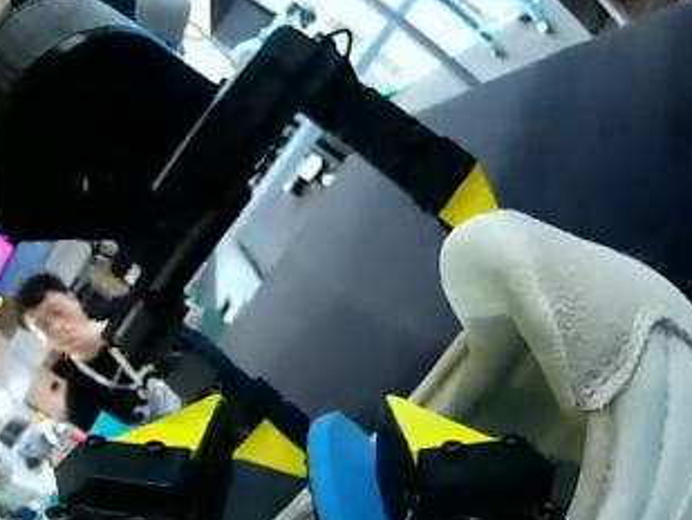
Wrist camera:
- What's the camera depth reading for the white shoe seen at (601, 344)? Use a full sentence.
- The range from the camera to the white shoe seen at (601, 344) is 78 mm.
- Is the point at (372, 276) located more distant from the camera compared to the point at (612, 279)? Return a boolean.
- True
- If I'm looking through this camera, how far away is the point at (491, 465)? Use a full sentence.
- The point at (491, 465) sits 79 mm from the camera.
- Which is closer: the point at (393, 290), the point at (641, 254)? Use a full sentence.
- Between the point at (393, 290) and the point at (641, 254), the one more in the foreground is the point at (641, 254).
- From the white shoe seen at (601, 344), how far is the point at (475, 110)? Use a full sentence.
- The Euclidean distance from the white shoe seen at (601, 344) to the point at (475, 110) measures 467 mm.
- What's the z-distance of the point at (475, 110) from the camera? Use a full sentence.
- The depth of the point at (475, 110) is 497 mm.
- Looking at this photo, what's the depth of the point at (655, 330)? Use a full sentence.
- The distance between the lens and the point at (655, 330) is 78 mm.
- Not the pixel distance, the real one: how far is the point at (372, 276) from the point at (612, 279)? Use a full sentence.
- A straight line from the point at (372, 276) to the point at (612, 279) would be 400 mm long.
